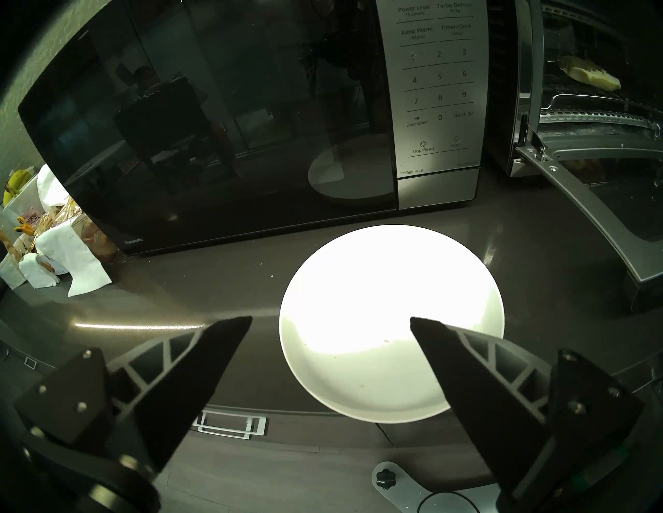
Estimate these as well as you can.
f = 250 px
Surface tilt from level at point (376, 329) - 1 degree
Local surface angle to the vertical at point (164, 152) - 1 degree
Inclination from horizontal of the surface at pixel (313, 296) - 22 degrees
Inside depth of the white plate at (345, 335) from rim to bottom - 0.018 metres
